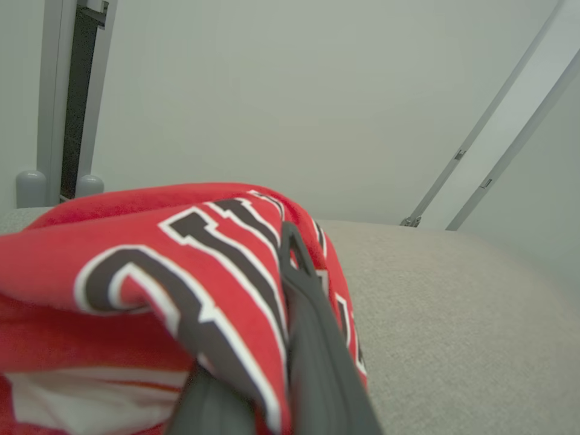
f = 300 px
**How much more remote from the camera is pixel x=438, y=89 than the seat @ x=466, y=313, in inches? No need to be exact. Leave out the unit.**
18

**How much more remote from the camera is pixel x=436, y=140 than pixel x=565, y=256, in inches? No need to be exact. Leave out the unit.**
8

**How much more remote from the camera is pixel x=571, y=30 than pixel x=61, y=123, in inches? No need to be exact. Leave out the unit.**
13

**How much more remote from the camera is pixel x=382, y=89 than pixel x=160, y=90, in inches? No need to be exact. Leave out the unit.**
9

